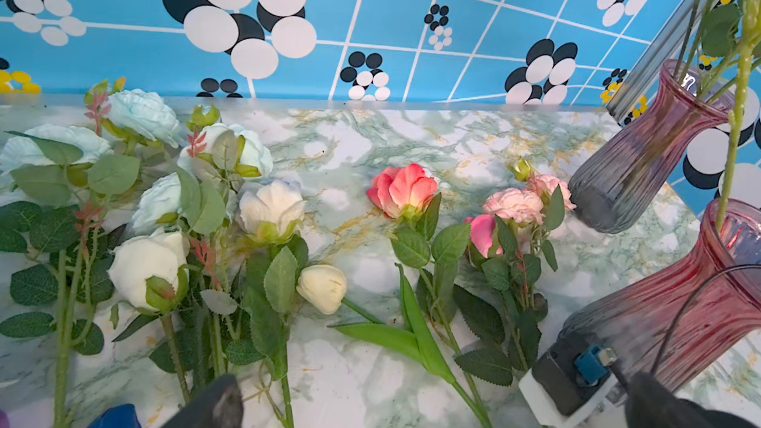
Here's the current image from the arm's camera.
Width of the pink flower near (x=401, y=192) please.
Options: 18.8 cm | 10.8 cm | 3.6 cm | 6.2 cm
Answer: 6.2 cm
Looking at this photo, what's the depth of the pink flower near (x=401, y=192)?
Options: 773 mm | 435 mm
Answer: 435 mm
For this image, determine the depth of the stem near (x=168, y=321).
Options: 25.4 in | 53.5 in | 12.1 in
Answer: 12.1 in
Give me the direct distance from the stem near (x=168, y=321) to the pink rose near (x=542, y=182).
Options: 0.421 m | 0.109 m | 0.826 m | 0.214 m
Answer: 0.421 m
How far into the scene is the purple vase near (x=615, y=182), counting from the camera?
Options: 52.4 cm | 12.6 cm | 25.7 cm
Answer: 52.4 cm
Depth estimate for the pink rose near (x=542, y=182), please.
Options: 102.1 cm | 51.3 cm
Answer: 51.3 cm
